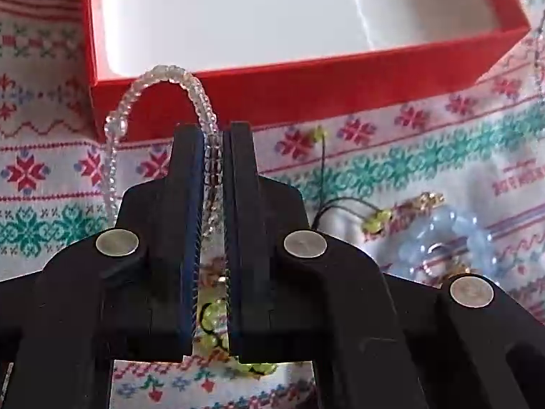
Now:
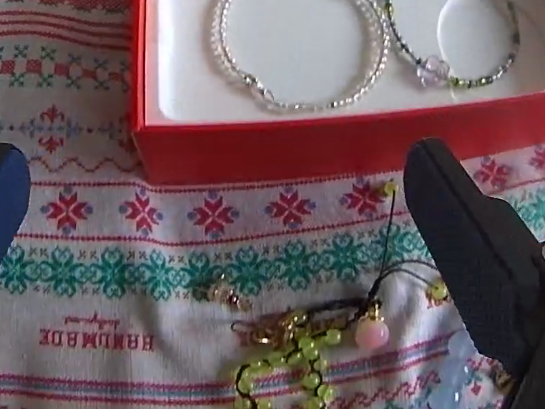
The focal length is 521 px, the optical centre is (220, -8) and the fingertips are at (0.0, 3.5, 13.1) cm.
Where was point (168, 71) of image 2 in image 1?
[112, 32]
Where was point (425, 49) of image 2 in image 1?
[344, 6]
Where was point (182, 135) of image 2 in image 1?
[130, 88]
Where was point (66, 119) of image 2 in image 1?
[17, 86]
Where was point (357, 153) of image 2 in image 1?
[288, 102]
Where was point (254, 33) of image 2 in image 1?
out of view
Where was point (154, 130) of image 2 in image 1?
[106, 85]
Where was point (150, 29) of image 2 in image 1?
out of view
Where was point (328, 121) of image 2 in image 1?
[264, 69]
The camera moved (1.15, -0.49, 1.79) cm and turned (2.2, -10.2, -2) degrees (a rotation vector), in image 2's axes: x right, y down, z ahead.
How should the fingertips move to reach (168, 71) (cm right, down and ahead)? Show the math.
Match in image 1: (112, 32)
Lens distortion: small
Corrected for the turn = (112, 32) rotated by (-2.2, 10.2, 2) degrees = (204, 49)
Disparity in x = 204 - 168 = 36 px
Pixels from centre = 204 - 220 = -16 px
Depth = (focal length * move right - pixels from centre * move ahead) / disparity = (521 * 1.15 - (-16) * 1.79) / 36 = (599.15 - (-28.64)) / 36 = 627.79 / 36 = 17.4 cm
Right of the camera = (x - centre x) * depth / focal length = (168 - 220) * 17.4 / 521 = -1.7 cm
Down from the camera = (y - centre y) * depth / focal length = (71 - (-8)) * 17.4 / 521 = 2.6 cm
From the fingertips = (right, down, depth) - fingertips = (-1.7, 2.6, 17.4) - (0.0, 3.5, 13.1) = (-1.7, -0.9, 4.3) cm
Between the fingers? no
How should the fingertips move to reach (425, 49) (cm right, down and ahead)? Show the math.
Match in image 1: (344, 6)
Lens distortion: too large to triangulate
Depth by eye ~ 18.4 cm
Right of the camera ~ 7.7 cm
Down from the camera ~ 2.1 cm
From the fingertips = (right, down, depth) - fingertips = (7.7, 2.1, 18.4) - (0.0, 3.5, 13.1) = (7.7, -1.4, 5.3) cm
Between the fingers? no
